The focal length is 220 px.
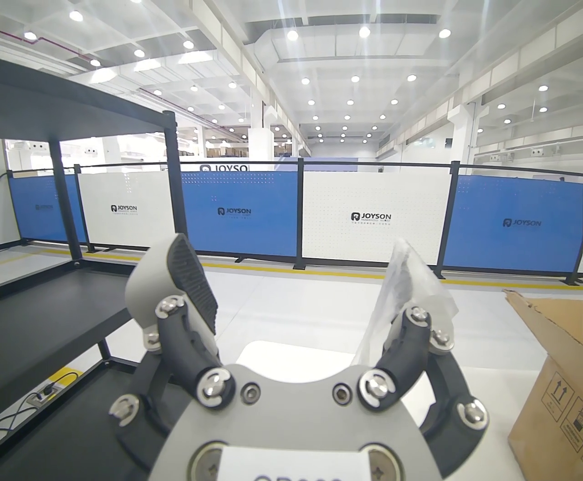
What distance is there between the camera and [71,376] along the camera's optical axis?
39.91 inches

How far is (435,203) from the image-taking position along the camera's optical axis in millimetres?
2095

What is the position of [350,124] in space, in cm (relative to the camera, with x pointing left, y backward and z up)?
(-161.0, -659.1, 355.3)

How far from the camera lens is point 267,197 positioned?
2324 millimetres

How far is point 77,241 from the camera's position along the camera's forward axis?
56.2 cm

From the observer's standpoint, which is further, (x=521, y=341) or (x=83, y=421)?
(x=521, y=341)

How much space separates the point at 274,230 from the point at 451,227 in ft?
5.916

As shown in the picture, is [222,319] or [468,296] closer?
[222,319]

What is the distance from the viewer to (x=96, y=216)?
8.651ft

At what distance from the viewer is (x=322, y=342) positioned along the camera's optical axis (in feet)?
4.417

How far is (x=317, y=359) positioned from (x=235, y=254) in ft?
7.375

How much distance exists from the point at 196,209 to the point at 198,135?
5259 mm

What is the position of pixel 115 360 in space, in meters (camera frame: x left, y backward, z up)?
(0.589, -0.664, -0.389)

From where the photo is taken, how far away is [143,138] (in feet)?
16.582

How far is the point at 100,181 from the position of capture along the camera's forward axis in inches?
98.91

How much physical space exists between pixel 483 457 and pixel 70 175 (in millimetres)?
3975

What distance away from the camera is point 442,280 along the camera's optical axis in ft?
7.271

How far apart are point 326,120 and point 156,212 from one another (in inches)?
232.42

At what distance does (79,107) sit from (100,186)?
308.8 centimetres

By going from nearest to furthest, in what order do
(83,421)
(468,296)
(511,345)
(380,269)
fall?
1. (83,421)
2. (511,345)
3. (468,296)
4. (380,269)

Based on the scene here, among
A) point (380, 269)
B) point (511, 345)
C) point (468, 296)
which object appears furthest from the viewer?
point (380, 269)

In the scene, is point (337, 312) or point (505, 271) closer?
point (337, 312)

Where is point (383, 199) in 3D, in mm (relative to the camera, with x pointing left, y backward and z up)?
(-854, -2159, 407)
